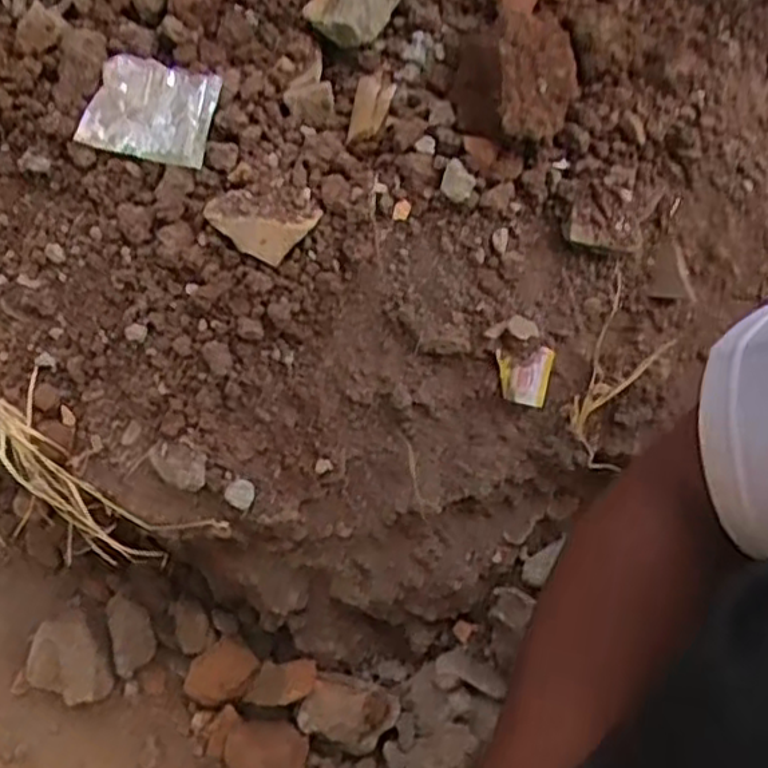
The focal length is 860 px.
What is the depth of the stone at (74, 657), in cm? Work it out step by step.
Edges: (72, 607), (72, 707)
Physical span ≈ 7.5 cm
Apparent span = 707 − 607 = 100 px
Depth = focal length × physical span / apparent span = 860 × 7.5 / 100 = 64.5 cm
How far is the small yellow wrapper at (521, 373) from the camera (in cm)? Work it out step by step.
Edges: (540, 346), (540, 408)
Physical span ≈ 3.7 cm
Apparent span = 408 − 346 = 62 px
Depth = focal length × physical span / apparent span = 860 × 3.7 / 62 = 51.3 cm
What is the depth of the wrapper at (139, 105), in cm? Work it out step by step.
Edges: (86, 106), (208, 136)
Physical span ≈ 7.3 cm
Apparent span = √((208 − 86)² + (136 − 106)²) = 126 px
Depth = focal length × physical span / apparent span = 860 × 7.3 / 126 = 49.8 cm
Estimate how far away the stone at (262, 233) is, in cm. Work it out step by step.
Edges: (212, 198), (302, 240)
Physical span ≈ 5.5 cm
Apparent span = √((302 − 212)² + (240 − 198)²) = 99 px
Depth = focal length × physical span / apparent span = 860 × 5.5 / 99 = 47.8 cm
